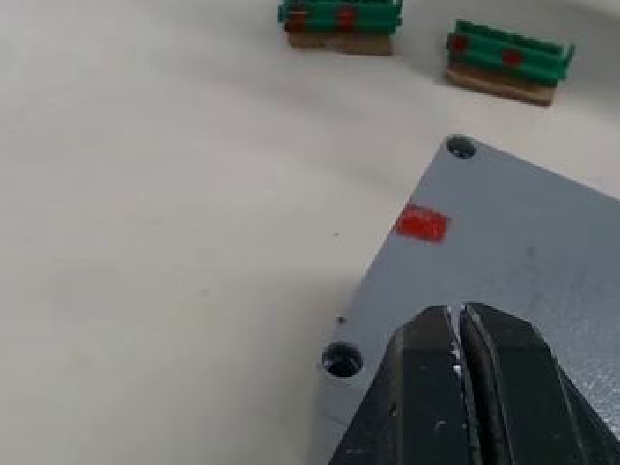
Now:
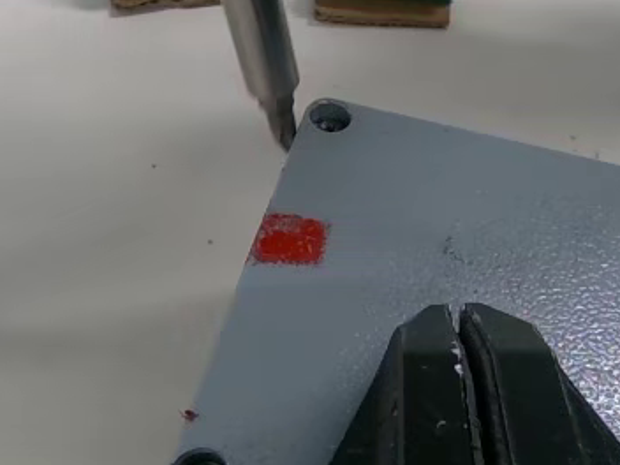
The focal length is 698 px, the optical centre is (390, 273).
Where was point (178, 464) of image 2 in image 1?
[329, 349]
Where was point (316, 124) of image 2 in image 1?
[450, 150]
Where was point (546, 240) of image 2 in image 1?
[603, 258]
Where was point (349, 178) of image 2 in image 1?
[470, 189]
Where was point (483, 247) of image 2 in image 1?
[557, 253]
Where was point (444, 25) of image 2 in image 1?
[547, 104]
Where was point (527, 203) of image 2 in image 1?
[594, 231]
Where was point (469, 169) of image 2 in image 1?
[555, 200]
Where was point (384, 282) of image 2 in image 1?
[484, 261]
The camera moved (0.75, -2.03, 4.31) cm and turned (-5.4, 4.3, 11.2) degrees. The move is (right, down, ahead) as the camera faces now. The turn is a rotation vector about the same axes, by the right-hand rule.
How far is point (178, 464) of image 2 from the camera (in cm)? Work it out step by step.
Match in image 1: (329, 349)
Lens distortion: small
Without the rotation = (329, 349) rotated by (5.4, -4.3, -11.2) degrees = (286, 299)
Disparity in y = 299 - 464 = -165 px
Pixels from centre = 299 - 273 = 26 px
Depth = (focal length * move down - pixels from centre * move ahead) / disparity = (698 * (-2.03) - 26 * 4.31) / (-165) = (-1416.94 - 112.06) / (-165) = -1529 / (-165) = 9.3 cm
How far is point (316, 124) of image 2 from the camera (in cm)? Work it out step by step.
Match in image 1: (450, 150)
Lens distortion: small
Without the rotation = (450, 150) rotated by (5.4, -4.3, -11.2) degrees = (367, 77)
Disparity in x = 367 - 316 = 51 px
Pixels from centre = 367 - 390 = -23 px
Depth = (focal length * move right - pixels from centre * move ahead) / disparity = (698 * 0.75 - (-23) * 4.31) / 51 = (523.5 - (-99.13)) / 51 = 622.63 / 51 = 12.2 cm
